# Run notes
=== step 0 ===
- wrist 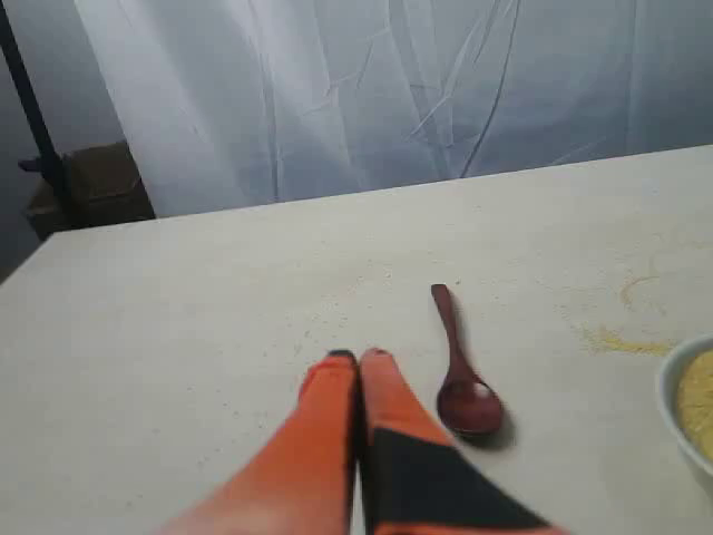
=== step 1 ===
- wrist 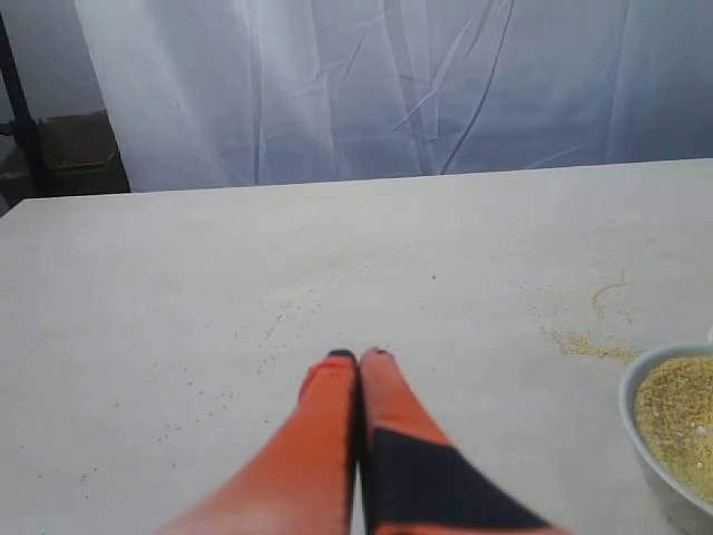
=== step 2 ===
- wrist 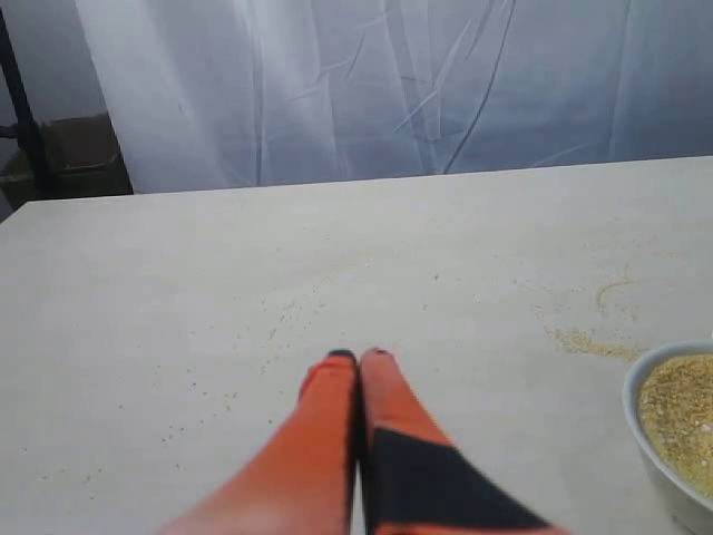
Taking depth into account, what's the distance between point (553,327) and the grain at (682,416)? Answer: 13.7 cm.
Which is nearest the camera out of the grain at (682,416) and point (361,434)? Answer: Point (361,434).
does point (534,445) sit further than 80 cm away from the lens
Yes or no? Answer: No.
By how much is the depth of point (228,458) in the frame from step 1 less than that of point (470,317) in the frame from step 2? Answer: 10.2 cm.
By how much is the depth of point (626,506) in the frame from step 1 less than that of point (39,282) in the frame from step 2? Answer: 24.6 cm.
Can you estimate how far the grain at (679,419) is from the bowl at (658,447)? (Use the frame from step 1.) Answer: 3.2 cm.
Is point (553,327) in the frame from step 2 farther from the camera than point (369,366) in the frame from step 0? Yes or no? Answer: Yes.
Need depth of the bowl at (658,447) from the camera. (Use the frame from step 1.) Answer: 26.4 cm.
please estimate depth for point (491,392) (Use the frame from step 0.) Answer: 36.3 cm.
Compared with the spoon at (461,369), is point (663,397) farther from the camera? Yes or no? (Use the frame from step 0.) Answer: No.
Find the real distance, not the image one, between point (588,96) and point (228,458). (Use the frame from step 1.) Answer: 67.4 cm.
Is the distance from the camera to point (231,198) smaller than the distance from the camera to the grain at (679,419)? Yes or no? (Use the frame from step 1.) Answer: No.
